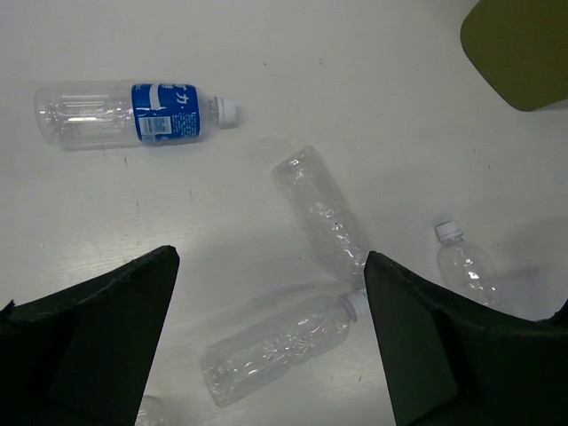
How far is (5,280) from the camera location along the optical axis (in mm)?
376

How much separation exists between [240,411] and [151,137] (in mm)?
341

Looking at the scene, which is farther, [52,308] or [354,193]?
[354,193]

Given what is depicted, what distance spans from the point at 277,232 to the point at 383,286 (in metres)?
0.333

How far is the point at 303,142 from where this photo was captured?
1.553 ft

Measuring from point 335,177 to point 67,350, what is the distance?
1.406 ft

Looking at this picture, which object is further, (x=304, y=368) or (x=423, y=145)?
(x=423, y=145)

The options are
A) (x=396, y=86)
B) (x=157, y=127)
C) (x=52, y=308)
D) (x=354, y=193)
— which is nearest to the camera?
(x=52, y=308)

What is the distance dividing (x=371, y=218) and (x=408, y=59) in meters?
0.255

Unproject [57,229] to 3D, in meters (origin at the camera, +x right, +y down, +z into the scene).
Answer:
(-0.258, 0.015, 0.393)

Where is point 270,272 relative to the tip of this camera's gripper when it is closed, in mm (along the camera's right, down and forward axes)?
(-12, 54, 295)

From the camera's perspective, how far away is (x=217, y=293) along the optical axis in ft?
1.399

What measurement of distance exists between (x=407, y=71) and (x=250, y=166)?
0.287m

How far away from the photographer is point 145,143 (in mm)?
426

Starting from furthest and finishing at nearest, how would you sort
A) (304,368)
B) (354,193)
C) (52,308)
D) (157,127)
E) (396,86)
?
(396,86) → (354,193) → (304,368) → (157,127) → (52,308)

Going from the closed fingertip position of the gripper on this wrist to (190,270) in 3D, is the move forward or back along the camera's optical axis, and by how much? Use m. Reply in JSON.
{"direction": "forward", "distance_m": 0.273}

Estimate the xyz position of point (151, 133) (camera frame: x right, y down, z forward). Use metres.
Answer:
(-0.148, -0.092, 0.386)

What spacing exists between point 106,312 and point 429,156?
1.688 feet

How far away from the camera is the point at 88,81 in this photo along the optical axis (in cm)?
41.6

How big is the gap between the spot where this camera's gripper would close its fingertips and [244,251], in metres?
0.295

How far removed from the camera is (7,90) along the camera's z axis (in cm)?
39.6

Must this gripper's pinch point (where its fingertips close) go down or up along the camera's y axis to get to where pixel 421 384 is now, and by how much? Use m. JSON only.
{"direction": "down", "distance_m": 0.027}

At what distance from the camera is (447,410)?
0.251 ft

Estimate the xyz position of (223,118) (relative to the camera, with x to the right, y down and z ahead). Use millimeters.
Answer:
(-73, -117, 415)

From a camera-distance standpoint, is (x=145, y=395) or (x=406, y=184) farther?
(x=406, y=184)

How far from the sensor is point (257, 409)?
16.68 inches

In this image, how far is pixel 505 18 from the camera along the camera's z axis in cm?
47.6
